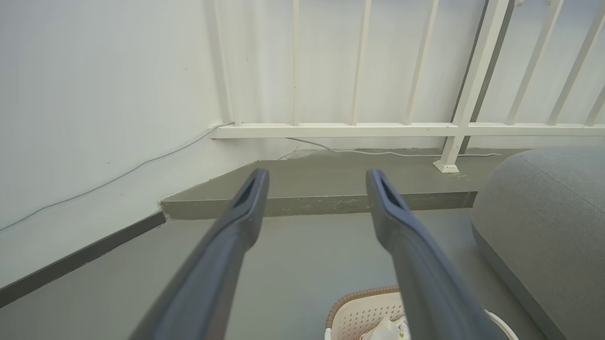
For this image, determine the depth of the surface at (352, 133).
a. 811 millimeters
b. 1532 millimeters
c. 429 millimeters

a

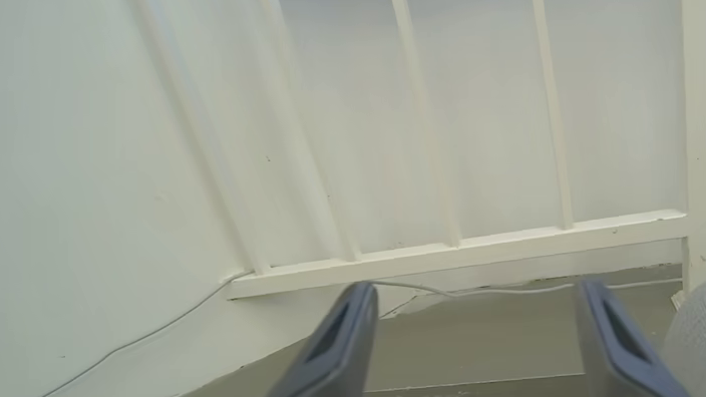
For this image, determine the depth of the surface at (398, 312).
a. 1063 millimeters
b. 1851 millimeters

a

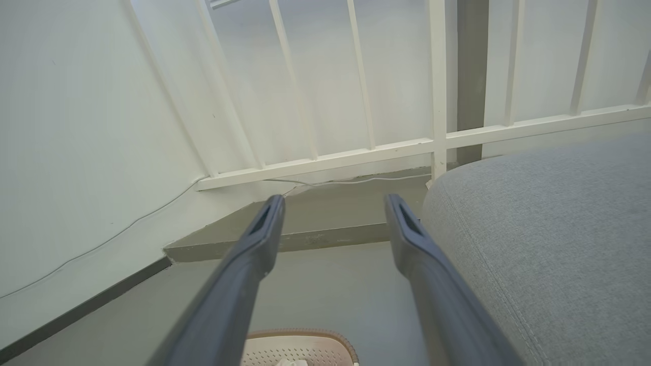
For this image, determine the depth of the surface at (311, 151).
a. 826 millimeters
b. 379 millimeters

a

